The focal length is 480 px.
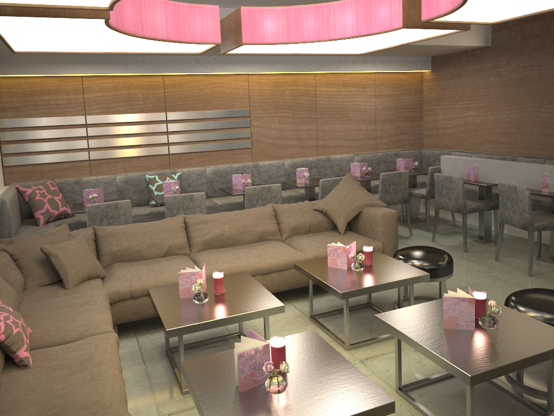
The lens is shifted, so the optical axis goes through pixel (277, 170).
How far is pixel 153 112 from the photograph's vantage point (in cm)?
570

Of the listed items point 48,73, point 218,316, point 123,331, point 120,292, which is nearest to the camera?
point 218,316

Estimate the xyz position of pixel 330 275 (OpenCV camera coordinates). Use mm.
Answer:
(346, 682, 3108)

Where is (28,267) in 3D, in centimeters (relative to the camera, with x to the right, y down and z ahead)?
(-164, 64, 316)

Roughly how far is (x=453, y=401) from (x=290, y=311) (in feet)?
4.62

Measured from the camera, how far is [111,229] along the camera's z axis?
3644 mm

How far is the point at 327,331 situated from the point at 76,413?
1764 millimetres

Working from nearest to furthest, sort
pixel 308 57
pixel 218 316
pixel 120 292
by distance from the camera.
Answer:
pixel 218 316 < pixel 120 292 < pixel 308 57

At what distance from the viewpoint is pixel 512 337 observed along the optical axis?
7.18ft

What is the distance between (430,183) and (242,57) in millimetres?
2716

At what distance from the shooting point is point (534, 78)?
18.0ft

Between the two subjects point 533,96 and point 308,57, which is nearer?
point 533,96

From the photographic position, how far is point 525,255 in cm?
461

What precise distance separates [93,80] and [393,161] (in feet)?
13.6

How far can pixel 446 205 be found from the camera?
498cm

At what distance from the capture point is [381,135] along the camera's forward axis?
23.0ft

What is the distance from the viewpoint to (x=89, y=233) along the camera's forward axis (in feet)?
11.8

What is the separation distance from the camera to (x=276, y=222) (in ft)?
13.5

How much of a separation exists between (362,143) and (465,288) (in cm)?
332

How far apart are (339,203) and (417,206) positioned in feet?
9.94

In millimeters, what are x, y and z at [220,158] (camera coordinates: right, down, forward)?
(-720, -144, 6089)

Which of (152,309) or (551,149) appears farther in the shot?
(551,149)

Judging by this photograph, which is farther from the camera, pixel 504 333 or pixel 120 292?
pixel 120 292
